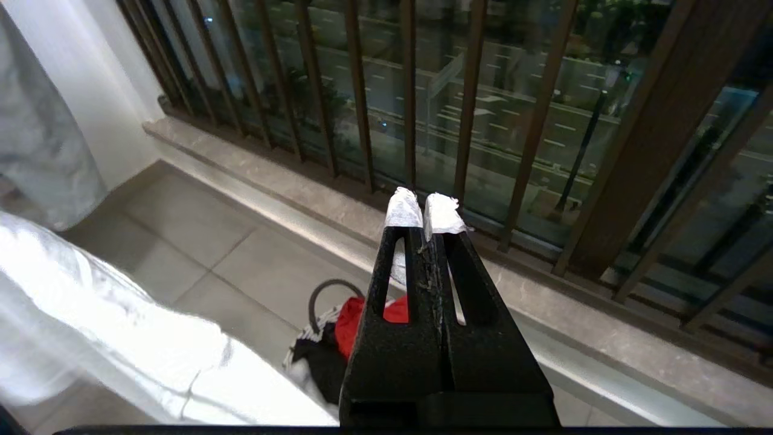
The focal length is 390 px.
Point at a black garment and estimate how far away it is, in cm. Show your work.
Pixel: (320, 352)
Endpoints: (313, 341), (332, 403)
Size in pixels = √((332 - 313)² + (403 - 341)²) = 65 px
Real size ≈ 12.8 cm
Distance = focal length · real size / size in pixels = 390 · 12.8 / 65 = 76.8 cm
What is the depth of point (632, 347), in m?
0.779
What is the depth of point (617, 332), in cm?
80.1
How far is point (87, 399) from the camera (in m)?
1.054
